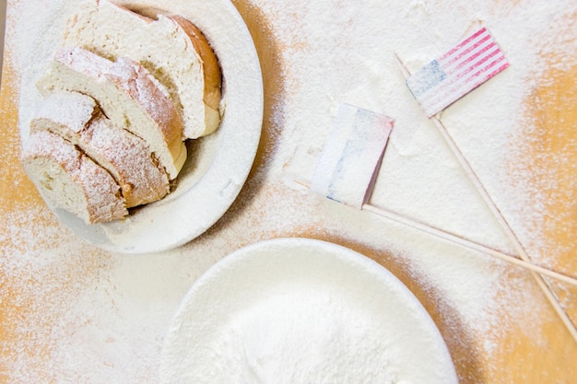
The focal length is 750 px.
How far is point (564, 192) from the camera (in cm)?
42.7
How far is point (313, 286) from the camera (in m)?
0.450
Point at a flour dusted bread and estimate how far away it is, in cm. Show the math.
Position in the image: (122, 98)
Endpoints: (55, 52), (184, 146)
Apparent size = √((184 - 55)² + (146 - 52)²) = 160 px
True size ≈ 9.6 cm
Distance = focal length · true size / apparent size = 750 · 9.6 / 160 = 45.0 cm
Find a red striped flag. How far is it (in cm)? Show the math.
Position in the image: (457, 72)
Endpoints: (417, 99), (498, 45)
Apparent size = √((498 - 417)² + (99 - 45)²) = 97 px
True size ≈ 5.7 cm
Distance = focal length · true size / apparent size = 750 · 5.7 / 97 = 44.1 cm
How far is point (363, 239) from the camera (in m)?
0.464
